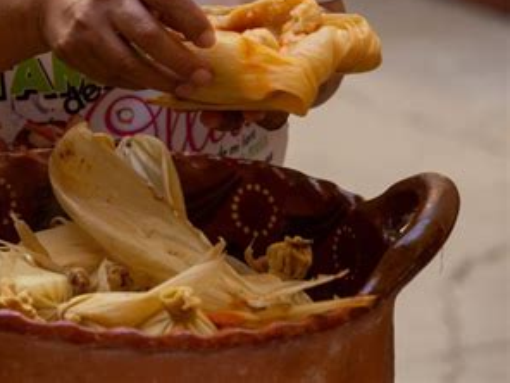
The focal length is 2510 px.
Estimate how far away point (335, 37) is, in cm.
179.5
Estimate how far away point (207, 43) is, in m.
1.73
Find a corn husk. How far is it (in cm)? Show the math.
Pixel: (278, 54)
Edge pixels: (155, 100), (373, 30)
Apparent size = sqrt((373 - 155)^2 + (100 - 30)^2) = 229 px
Real size ≈ 16.2 cm
Distance = focal length * real size / apparent size = 2510 * 16.2 / 229 = 177.6 cm
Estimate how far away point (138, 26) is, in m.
1.70
